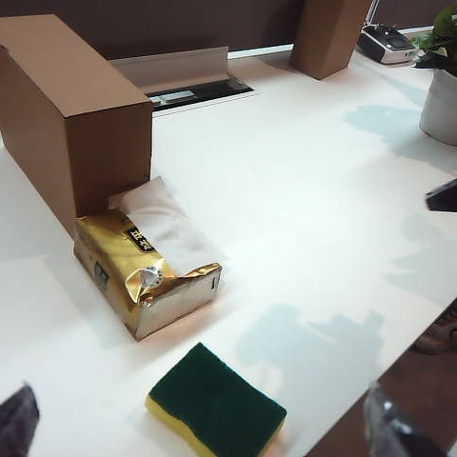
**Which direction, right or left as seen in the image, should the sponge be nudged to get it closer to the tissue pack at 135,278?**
left

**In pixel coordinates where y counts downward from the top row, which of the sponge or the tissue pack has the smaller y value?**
the tissue pack

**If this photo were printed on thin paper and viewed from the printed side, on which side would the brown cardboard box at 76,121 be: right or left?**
left

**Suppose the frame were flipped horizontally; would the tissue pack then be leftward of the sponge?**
no

